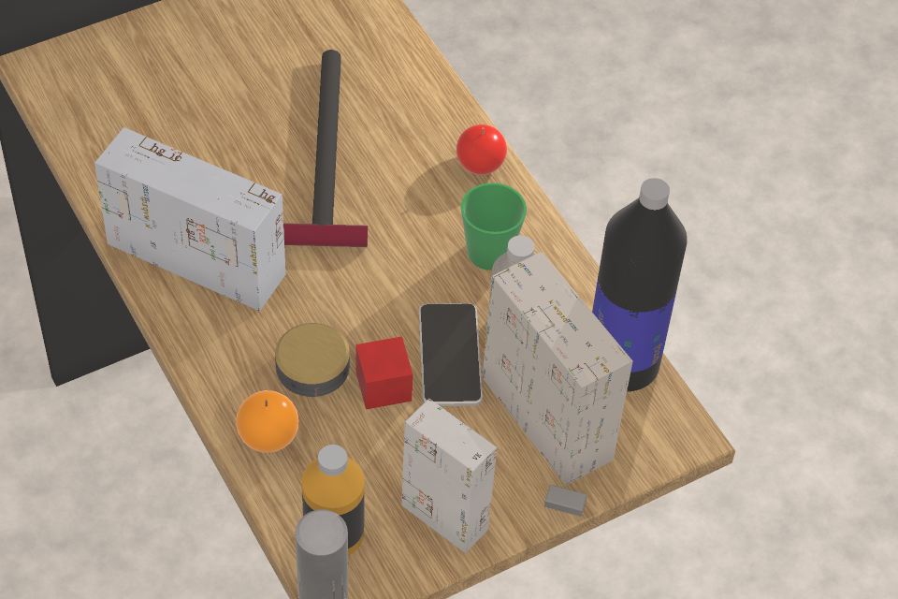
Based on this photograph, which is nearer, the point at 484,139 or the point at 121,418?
the point at 484,139

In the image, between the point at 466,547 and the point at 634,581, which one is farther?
the point at 634,581

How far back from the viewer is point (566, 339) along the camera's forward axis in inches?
81.23

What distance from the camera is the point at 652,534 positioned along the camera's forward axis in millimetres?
3012

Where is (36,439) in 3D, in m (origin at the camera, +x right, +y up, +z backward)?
(-0.645, -0.219, -3.071)

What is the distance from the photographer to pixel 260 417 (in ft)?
7.052

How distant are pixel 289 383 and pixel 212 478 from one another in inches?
33.59

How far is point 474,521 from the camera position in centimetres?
209.1

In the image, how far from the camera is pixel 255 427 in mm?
2149

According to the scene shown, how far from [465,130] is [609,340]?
468 mm

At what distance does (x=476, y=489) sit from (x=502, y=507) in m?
0.138

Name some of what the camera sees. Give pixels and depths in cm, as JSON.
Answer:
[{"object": "cup", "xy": [491, 221], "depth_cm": 237.3}, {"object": "hammer", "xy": [326, 171], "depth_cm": 241.1}]

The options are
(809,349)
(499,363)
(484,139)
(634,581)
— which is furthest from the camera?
(809,349)

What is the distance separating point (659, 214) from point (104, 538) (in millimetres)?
1264

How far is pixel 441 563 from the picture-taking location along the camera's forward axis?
2.119m

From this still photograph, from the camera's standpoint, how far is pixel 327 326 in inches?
89.03

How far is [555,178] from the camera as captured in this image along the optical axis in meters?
3.433

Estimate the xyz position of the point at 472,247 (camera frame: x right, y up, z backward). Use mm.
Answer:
(28, 62, -2333)
